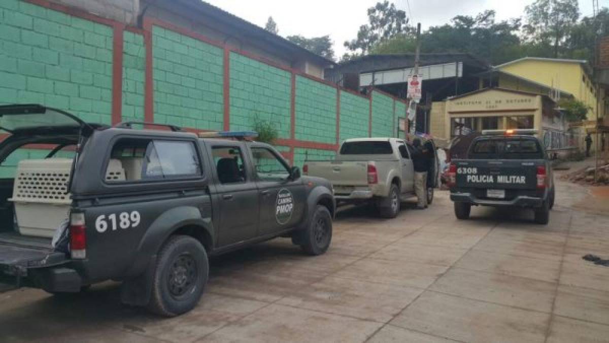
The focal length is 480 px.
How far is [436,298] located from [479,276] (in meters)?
1.19

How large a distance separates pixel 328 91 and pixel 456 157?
30.9 ft

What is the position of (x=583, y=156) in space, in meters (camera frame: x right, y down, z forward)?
(19.72, -1.09, 33.66)

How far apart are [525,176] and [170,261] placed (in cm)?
777

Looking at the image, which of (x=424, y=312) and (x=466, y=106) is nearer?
(x=424, y=312)

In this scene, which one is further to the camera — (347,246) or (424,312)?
(347,246)

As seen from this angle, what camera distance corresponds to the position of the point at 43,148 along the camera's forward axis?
23.5ft

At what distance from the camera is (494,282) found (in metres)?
5.77

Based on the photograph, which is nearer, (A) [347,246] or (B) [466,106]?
(A) [347,246]

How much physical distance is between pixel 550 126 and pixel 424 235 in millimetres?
26110

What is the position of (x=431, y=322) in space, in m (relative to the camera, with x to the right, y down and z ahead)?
(1.17, 1.40, 4.41)

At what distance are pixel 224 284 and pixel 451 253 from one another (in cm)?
364

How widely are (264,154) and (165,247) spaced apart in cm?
234

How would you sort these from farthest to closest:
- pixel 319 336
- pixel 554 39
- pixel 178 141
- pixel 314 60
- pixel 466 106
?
pixel 554 39
pixel 466 106
pixel 314 60
pixel 178 141
pixel 319 336

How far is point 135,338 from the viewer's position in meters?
4.07

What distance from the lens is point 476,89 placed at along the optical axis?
3619 centimetres

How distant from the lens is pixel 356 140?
12289mm

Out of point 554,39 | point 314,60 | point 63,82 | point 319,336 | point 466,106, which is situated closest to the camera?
point 319,336

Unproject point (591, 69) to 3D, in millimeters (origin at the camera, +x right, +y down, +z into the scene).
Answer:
(26594, -9429, 44094)

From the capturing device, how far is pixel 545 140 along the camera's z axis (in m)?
28.1

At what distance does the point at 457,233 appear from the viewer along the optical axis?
9.14m

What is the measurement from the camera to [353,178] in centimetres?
1048

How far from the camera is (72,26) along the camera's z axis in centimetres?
765
